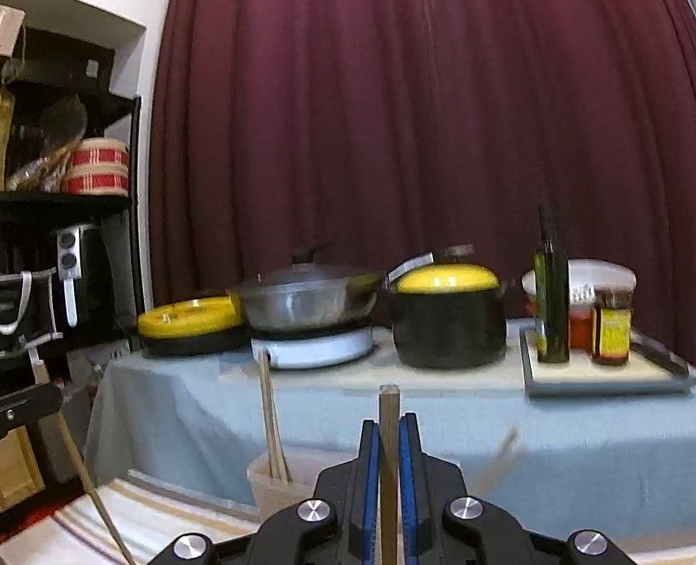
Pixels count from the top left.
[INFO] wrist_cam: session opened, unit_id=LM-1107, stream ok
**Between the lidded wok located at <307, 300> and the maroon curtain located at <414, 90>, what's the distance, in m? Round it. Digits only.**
0.70

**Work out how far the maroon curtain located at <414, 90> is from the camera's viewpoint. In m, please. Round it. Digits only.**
1.02

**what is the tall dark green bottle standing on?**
It's standing on a tray with a dark rim.

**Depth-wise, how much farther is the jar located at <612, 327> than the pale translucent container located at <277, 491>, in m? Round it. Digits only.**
0.21

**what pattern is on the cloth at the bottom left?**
It has coloured stripes on a pale background.

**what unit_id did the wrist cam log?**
The logged unit_id is LM-1107.

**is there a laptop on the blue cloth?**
No, there's no laptop on it, just cookware, a tray and some bottles and jars.

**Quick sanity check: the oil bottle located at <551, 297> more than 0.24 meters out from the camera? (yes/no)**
yes

